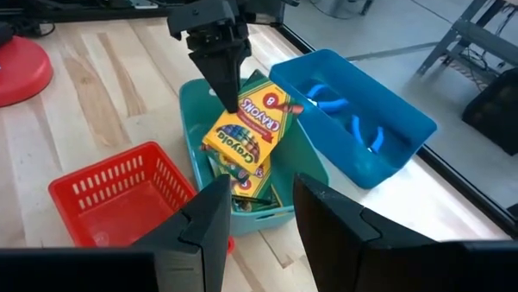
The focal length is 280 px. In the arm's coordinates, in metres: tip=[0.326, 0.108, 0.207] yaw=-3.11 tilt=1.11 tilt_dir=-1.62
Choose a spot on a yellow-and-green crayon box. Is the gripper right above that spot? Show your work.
Yellow-and-green crayon box: at (251, 123)
Going straight down, the gripper lands: below the image
Gap right in the image: about 0.024 m
Gap up in the image: about 0.174 m
Image right, in the arm's axes = (cos(yaw), sin(yaw)) = (cos(-3.11), sin(-3.11)) = (-1.000, -0.032)
Image up, in the arm's axes = (-sin(yaw), cos(yaw)) = (0.032, -1.000)
Move = gap right * image right + gap up * image up = 0.024 * (-1.000, -0.032) + 0.174 * (0.032, -1.000) = (-0.018, -0.175) m
Target = tip + move = (0.326, 0.108) + (-0.018, -0.175) = (0.308, -0.067) m
Distance to move = sqrt((-0.018)^2 + (-0.175)^2) = 0.176 m
Lined up (within 0.02 m)? 0.176 >= 0.02, so no
